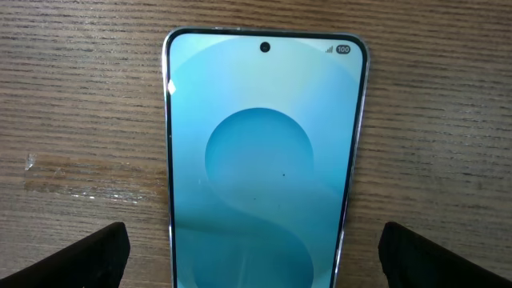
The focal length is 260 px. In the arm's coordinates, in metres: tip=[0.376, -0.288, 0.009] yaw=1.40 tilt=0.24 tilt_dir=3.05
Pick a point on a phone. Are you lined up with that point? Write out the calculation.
Phone: at (266, 86)
Spot straight below the gripper: (255, 214)
Error right in the image ≈ 0.004 m
Error up in the image ≈ 0.053 m
Image right, in the arm's axes = (cos(yaw), sin(yaw)) = (cos(1.40), sin(1.40)) = (0.170, 0.985)
Image up, in the arm's axes = (-sin(yaw), cos(yaw)) = (-0.985, 0.170)
Move = error right · image right + error up · image up = 0.004 · (0.170, 0.985) + 0.053 · (-0.985, 0.170) = (-0.052, 0.013) m
Goal = tip + move = (0.376, -0.288) + (-0.052, 0.013) = (0.324, -0.275) m
Length of the move = √((-0.052)² + 0.013²) = 0.054 m
Lined up (within 0.02 m)? 0.054 ≥ 0.02, so no
